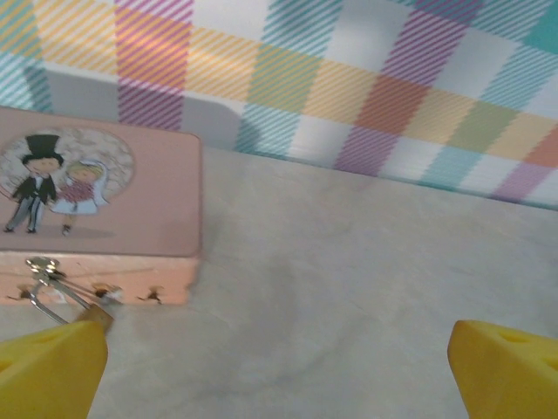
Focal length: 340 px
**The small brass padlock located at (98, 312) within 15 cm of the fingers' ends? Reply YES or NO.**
NO

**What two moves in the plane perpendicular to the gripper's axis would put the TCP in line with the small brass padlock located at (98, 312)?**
Left: 15.5 cm; down: 14.0 cm

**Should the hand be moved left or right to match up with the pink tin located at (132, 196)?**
Left

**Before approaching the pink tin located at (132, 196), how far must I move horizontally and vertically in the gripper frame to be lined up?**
Left: 13.1 cm; down: 5.4 cm

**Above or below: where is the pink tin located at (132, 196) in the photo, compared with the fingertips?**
Above

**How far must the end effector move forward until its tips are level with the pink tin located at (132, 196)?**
22.1 cm

